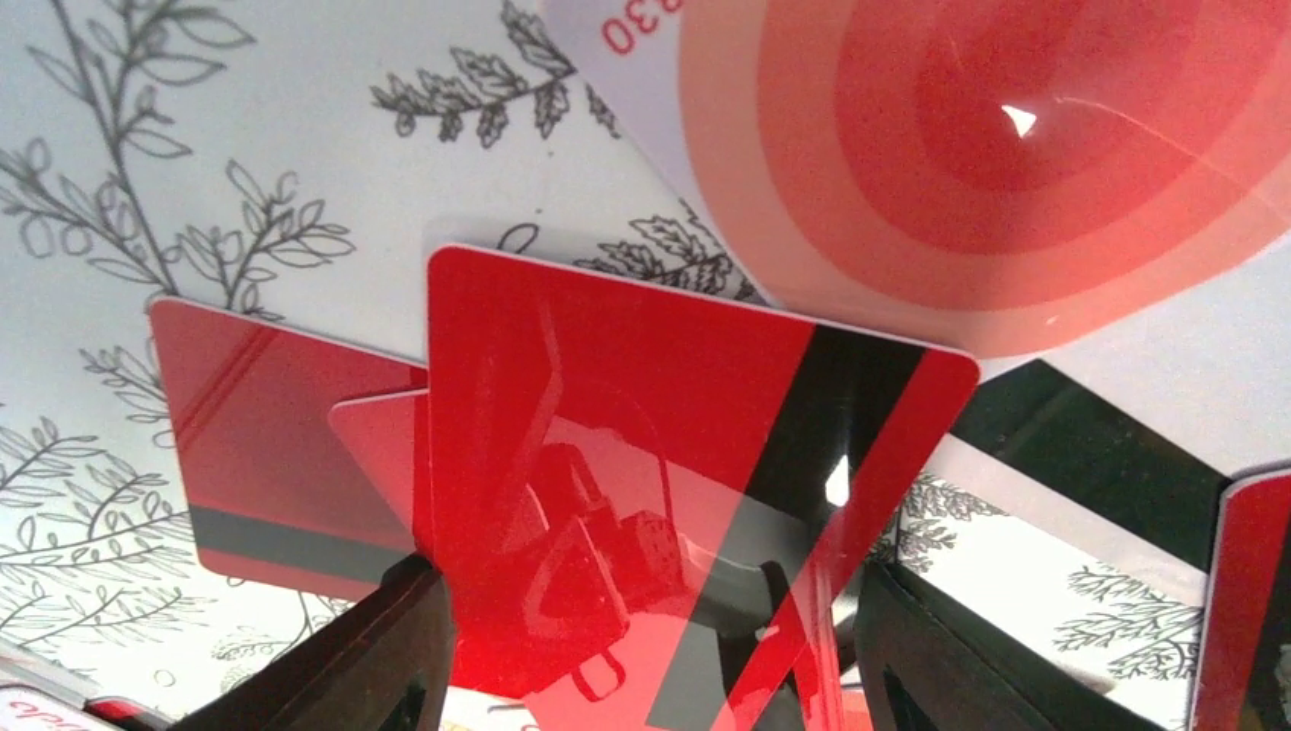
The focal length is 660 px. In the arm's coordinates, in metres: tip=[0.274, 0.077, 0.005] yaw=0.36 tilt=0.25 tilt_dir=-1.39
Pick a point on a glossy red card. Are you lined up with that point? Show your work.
Glossy red card: pixel (656, 414)
Spot straight below the gripper: (661, 603)
Gap right in the picture ≈ 0.001 m
Gap up in the picture ≈ 0.038 m
Picture right, in the arm's axes = (cos(yaw), sin(yaw)) = (cos(0.36), sin(0.36)) = (0.936, 0.352)
Picture up, in the arm's axes = (-sin(yaw), cos(yaw)) = (-0.352, 0.936)
Move = gap right × picture right + gap up × picture up = 0.001 × (0.936, 0.352) + 0.038 × (-0.352, 0.936) = (-0.012, 0.036) m
Goal = tip + move = (0.274, 0.077) + (-0.012, 0.036) = (0.262, 0.113) m
Distance to move = √((-0.012)² + 0.036²) = 0.038 m
Lined up (within 0.02 m)? 0.038 ≥ 0.02, so no
